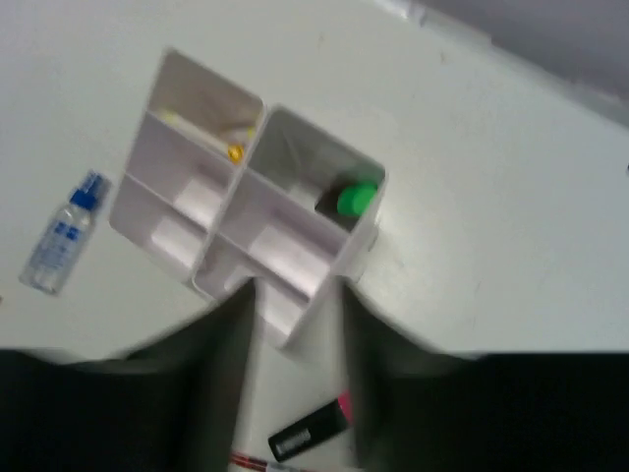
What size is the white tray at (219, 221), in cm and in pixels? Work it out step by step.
Physical span ≈ 22.5 cm
Opposite edges: (135, 140), (356, 271)
Span in the image = √((356 - 135)² + (271 - 140)²) = 257 px
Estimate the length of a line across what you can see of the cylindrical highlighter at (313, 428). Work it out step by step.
Physical span ≈ 2.5 cm
Opposite edges: (306, 416), (321, 441)
Span in the image = √((321 - 306)² + (441 - 416)²) = 29 px
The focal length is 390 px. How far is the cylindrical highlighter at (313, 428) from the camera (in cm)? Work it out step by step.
Distance from the camera = focal length · physical span / span in the image = 390 · 2.5 / 29 = 33.6 cm
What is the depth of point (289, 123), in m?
0.275
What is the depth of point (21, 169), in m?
0.431
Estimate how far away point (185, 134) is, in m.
0.295
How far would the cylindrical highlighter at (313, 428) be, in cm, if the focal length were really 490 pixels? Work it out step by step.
Distance from the camera = focal length · physical span / span in the image = 490 · 2.5 / 29 = 42.2 cm
